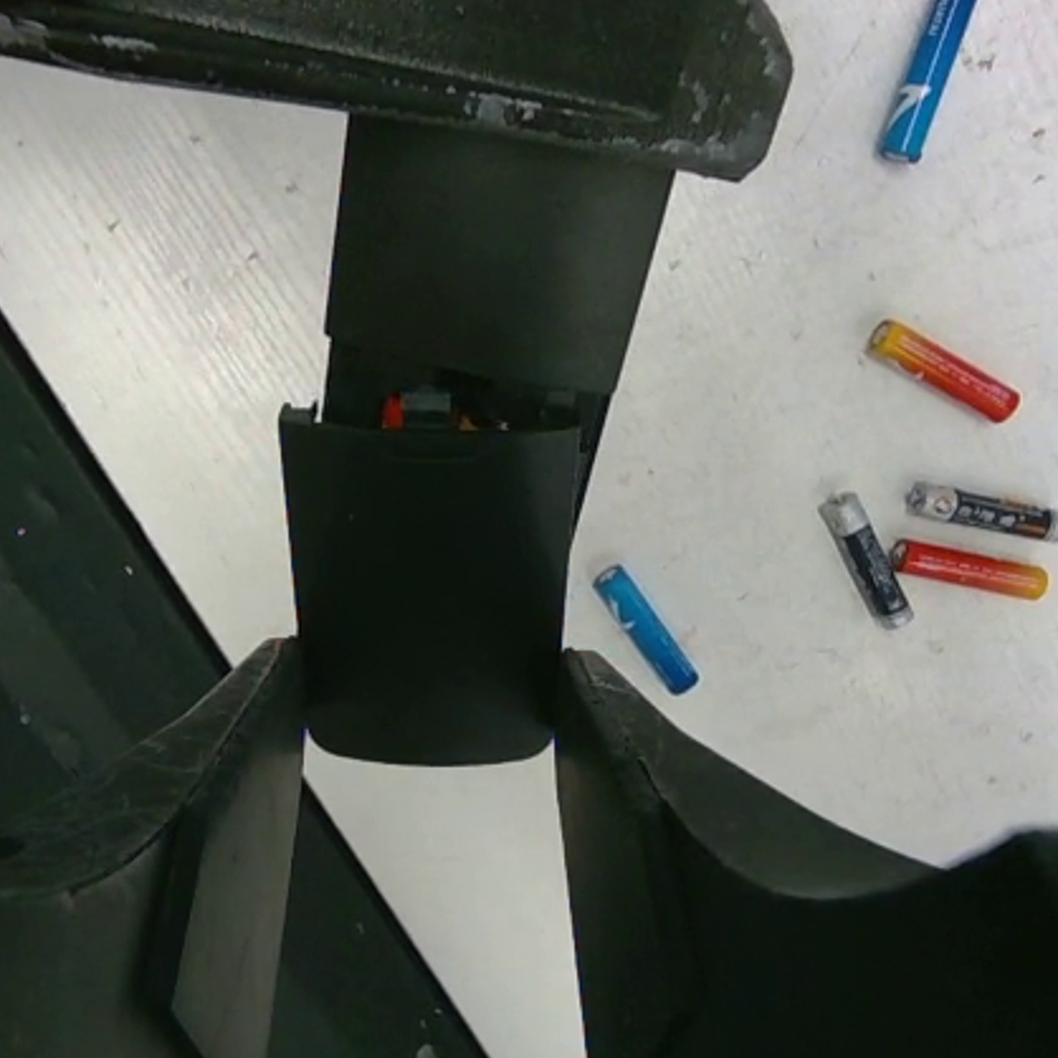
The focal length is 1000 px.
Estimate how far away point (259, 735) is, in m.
0.107
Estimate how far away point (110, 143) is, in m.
0.273
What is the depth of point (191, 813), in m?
0.082
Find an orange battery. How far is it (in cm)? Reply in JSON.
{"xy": [912, 353], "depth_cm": 27.0}
